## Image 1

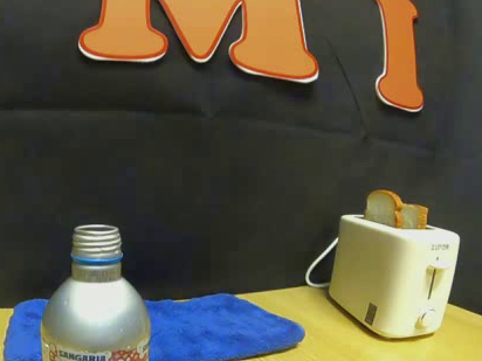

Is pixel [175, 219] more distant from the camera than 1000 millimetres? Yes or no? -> No
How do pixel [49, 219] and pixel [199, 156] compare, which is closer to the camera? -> Pixel [49, 219]
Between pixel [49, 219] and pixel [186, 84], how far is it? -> 269 millimetres
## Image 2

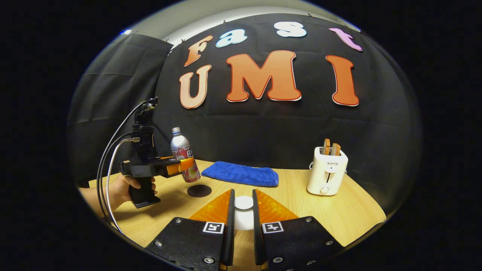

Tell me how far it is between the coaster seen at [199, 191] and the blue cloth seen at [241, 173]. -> 209 millimetres
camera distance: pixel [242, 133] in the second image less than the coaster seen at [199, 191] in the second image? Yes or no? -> No
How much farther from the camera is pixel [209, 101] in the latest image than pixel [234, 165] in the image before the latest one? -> 123 millimetres
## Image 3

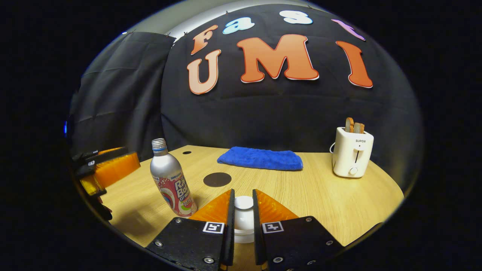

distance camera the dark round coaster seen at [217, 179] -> 377 millimetres
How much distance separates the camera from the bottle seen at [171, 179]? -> 158 millimetres
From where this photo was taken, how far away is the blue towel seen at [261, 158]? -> 493 millimetres
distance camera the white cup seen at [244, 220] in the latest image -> 92 millimetres
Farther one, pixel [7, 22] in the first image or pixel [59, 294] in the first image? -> Pixel [7, 22] in the first image
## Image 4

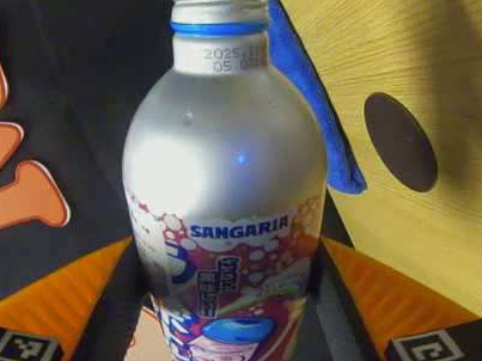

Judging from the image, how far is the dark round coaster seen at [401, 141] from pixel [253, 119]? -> 212 millimetres
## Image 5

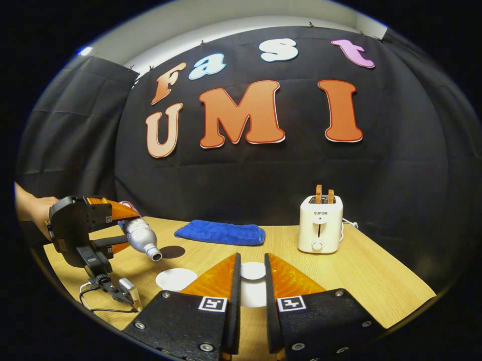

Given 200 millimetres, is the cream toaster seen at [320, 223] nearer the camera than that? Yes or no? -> No
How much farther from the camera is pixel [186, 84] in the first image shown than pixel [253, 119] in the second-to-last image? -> 388 millimetres
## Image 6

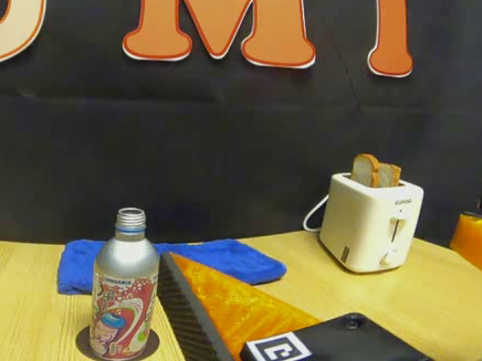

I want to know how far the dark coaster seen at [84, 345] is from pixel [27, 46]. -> 507 millimetres
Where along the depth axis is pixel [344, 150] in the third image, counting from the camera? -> 265 millimetres
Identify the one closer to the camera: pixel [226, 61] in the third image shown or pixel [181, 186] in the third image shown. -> Pixel [181, 186] in the third image shown
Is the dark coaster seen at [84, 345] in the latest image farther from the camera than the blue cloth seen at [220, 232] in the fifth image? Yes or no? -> No
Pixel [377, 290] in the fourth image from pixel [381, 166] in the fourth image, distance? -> 243 millimetres
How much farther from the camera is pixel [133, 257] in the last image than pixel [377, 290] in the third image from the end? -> 177 millimetres
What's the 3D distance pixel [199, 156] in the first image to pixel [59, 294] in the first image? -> 361 millimetres
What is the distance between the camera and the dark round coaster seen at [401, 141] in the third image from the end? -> 268 millimetres
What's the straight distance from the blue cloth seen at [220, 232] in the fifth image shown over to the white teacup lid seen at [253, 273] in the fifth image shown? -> 497 millimetres
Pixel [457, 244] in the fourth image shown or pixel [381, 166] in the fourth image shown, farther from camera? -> Pixel [381, 166] in the fourth image shown
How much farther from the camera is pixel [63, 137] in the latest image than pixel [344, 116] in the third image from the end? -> 162 millimetres
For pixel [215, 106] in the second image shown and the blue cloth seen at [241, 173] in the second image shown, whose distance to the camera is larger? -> Pixel [215, 106] in the second image shown
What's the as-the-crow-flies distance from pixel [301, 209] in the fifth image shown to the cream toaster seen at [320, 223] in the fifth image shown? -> 69 millimetres
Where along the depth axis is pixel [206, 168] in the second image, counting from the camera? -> 641 millimetres
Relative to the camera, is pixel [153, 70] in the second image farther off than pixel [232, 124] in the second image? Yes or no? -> Yes
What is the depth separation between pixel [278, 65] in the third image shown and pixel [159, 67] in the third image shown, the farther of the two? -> 337 millimetres
